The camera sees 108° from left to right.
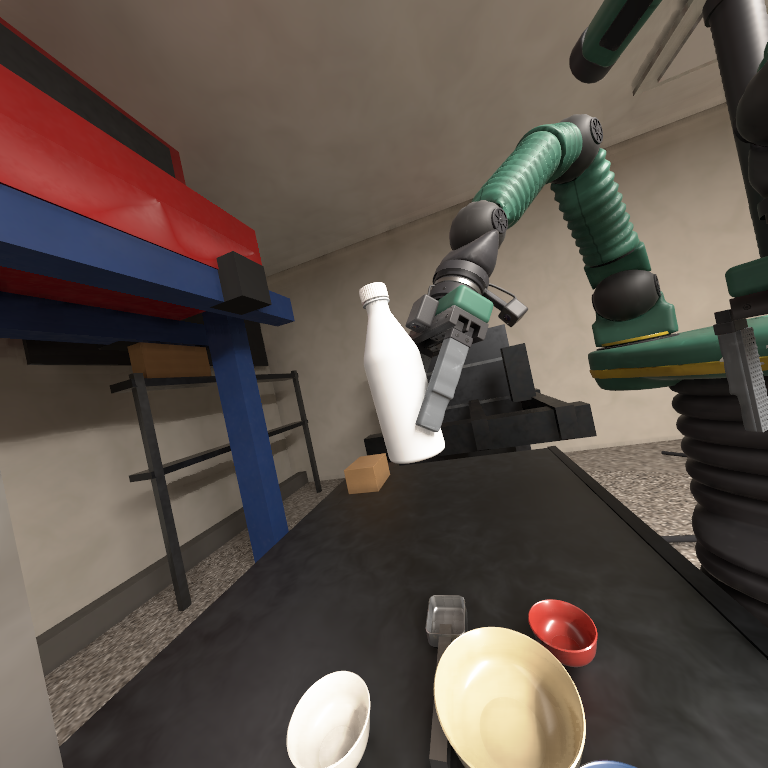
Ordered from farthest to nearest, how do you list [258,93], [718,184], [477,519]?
[718,184], [258,93], [477,519]

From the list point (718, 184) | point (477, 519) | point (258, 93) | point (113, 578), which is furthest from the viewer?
point (718, 184)

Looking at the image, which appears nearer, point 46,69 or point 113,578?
point 46,69

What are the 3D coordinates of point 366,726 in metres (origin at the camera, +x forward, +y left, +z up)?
(0.302, 0.019, -0.375)

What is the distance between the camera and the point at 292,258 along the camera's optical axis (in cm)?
396.1

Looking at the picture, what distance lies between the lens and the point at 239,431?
2.249m

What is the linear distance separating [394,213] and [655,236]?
2.874 m

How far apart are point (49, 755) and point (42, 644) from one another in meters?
2.798

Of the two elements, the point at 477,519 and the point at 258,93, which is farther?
the point at 258,93

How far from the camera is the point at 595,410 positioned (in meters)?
3.212

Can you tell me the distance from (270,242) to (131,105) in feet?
5.721

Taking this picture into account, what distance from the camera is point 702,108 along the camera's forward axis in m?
2.770

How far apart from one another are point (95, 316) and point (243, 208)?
1733mm

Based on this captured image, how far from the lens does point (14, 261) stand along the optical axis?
969mm

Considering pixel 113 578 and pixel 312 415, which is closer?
pixel 113 578

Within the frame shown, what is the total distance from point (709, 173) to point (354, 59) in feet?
12.044

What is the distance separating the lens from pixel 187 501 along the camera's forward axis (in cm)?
282.1

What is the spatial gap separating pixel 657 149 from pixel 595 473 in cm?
346.2

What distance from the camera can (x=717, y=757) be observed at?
0.258 meters

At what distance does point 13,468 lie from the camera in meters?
1.823

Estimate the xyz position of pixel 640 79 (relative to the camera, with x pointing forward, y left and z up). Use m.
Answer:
(2.252, -2.095, 2.487)

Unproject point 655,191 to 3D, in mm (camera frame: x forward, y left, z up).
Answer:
(2943, -2898, 2055)

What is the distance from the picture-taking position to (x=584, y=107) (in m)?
2.460
